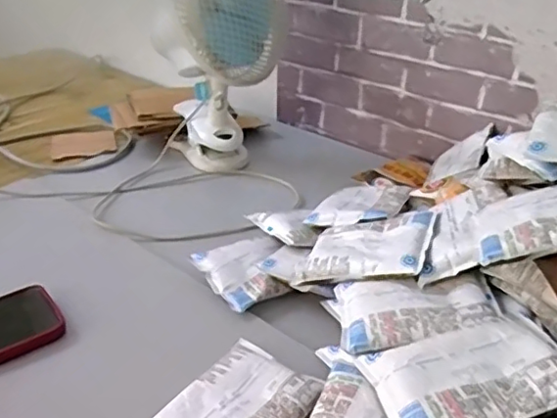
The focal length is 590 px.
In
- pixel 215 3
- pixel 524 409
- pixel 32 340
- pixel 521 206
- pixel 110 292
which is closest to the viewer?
pixel 524 409

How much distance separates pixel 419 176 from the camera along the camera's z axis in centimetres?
79.0

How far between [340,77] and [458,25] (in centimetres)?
20.3

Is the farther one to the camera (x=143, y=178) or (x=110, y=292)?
(x=143, y=178)

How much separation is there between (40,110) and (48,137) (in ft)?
0.47

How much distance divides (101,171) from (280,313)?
1.321ft

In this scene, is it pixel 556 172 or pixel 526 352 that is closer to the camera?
pixel 526 352

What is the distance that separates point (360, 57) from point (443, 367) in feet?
1.86

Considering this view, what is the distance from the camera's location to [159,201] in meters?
0.79

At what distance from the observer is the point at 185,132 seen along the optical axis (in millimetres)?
898

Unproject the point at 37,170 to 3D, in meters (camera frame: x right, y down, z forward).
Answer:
(-0.358, -0.057, 0.872)

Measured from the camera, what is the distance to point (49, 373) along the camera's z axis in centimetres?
51.6

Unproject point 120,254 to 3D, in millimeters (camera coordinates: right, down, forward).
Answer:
(-179, 51, 671)

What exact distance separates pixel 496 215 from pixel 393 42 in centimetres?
41.5

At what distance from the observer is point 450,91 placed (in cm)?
79.4

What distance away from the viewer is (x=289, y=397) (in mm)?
460

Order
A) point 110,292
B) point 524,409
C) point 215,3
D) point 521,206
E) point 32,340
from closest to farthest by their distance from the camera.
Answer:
1. point 524,409
2. point 521,206
3. point 32,340
4. point 110,292
5. point 215,3

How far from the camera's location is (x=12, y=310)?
1.868 feet

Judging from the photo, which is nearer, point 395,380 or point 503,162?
point 395,380

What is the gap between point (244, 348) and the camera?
0.52 meters

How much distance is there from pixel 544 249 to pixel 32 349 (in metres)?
0.44

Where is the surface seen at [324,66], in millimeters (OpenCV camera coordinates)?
(72, -223, 919)

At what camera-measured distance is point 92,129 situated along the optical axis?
3.305ft
